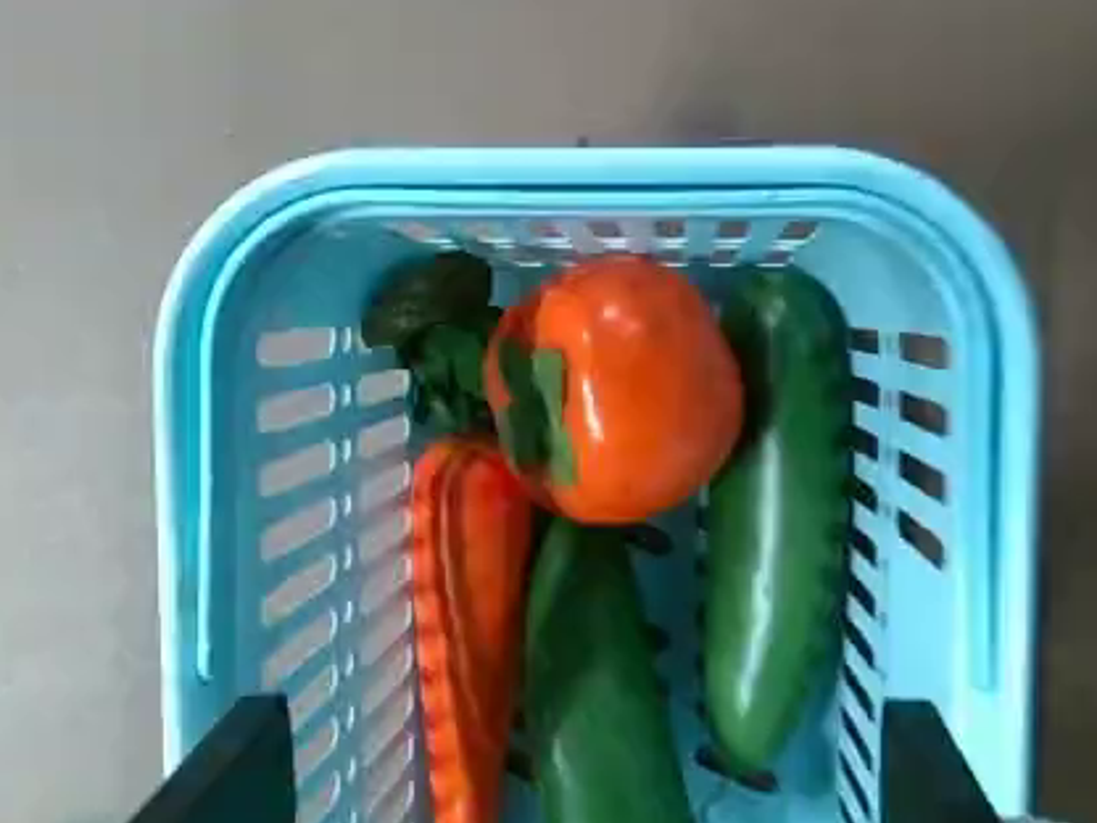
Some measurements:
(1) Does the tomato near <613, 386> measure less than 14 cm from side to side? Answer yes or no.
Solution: Yes.
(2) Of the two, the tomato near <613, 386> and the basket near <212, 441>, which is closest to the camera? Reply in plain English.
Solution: Between the basket near <212, 441> and the tomato near <613, 386>, the nearer to the camera turns out to be the basket.
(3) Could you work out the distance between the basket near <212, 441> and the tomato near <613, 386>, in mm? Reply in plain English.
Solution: The distance of the basket near <212, 441> from the tomato near <613, 386> is about 110 mm.
